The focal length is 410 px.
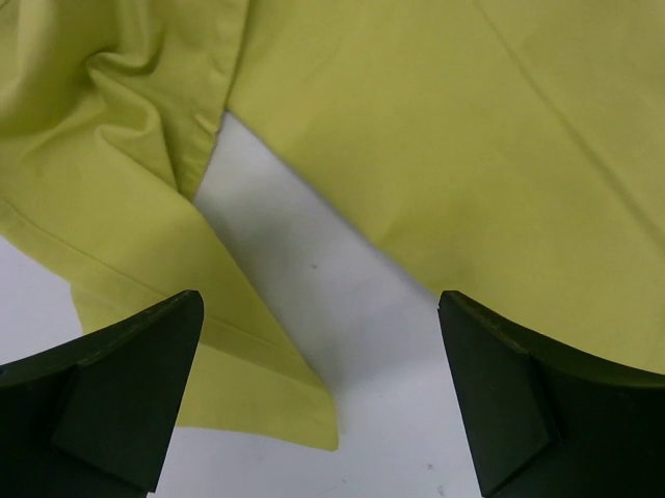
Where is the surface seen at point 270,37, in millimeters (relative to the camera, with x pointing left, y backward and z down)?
(32, -201, -108)

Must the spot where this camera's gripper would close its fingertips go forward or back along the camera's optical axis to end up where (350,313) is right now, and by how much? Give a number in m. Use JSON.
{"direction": "forward", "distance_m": 0.090}

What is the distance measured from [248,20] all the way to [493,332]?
18.4 cm

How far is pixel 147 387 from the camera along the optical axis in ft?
0.352

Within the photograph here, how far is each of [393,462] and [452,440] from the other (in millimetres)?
43

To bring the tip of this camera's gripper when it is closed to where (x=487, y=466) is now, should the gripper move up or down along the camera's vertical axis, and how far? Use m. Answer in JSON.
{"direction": "down", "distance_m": 0.038}

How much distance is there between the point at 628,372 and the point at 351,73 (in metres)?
0.175

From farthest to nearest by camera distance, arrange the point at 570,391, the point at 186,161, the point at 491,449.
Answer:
the point at 186,161
the point at 491,449
the point at 570,391

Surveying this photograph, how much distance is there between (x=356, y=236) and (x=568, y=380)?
0.533 ft

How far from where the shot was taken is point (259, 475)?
292 millimetres

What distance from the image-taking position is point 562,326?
208 millimetres

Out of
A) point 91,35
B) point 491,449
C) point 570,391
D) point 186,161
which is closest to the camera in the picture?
point 570,391

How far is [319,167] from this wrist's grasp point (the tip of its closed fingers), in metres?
0.092

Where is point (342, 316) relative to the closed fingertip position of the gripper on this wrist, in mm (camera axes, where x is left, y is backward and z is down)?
(-10, -92, 21)

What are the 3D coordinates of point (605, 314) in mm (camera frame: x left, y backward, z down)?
(-138, -206, 31)

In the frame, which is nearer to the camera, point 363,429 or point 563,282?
point 563,282

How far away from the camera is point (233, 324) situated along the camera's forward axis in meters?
0.224

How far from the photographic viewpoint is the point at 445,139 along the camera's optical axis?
200 mm

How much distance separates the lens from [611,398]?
0.186 feet

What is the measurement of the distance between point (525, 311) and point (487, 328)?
124 mm

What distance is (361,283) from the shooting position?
232 mm

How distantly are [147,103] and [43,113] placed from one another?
0.158 ft

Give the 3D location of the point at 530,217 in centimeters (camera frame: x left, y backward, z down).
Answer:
(-9.8, -20.3, -1.9)

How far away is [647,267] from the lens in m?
0.199

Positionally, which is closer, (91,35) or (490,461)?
(490,461)

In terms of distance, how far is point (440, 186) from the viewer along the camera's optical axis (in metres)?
0.207

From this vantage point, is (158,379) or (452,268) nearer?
(158,379)
